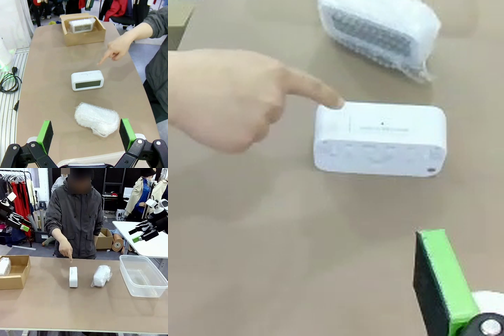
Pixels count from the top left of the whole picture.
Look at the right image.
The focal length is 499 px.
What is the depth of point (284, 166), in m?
0.553
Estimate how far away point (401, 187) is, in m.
0.524
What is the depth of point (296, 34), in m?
0.674
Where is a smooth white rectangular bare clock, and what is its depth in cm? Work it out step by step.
Pixel: (379, 139)
Edge pixels: (314, 135), (445, 143)
Size in pixels = √((445 − 314)² + (143 − 135)²) = 131 px
Actual size ≈ 13.1 cm
Depth = focal length × actual size ÷ size in pixels = 499 × 13.1 ÷ 131 = 49.9 cm
